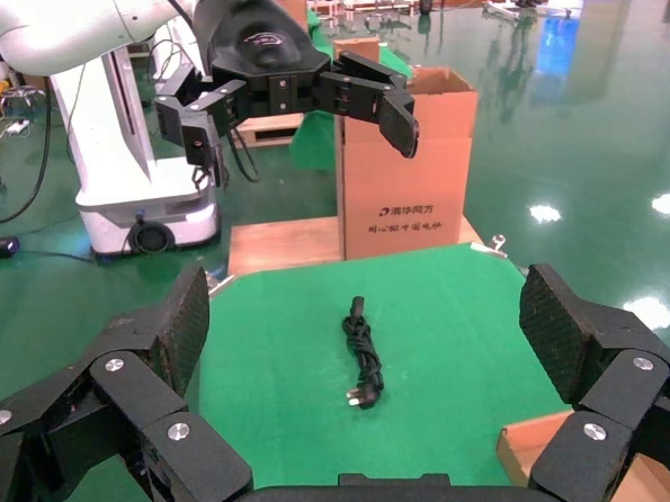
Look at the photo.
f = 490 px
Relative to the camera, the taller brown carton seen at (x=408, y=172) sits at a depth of 4.8 ft.
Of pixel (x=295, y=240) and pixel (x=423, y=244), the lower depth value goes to pixel (x=423, y=244).
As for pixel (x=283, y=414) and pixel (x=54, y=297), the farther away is pixel (x=54, y=297).
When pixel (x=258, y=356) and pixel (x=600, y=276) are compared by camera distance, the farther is pixel (x=600, y=276).
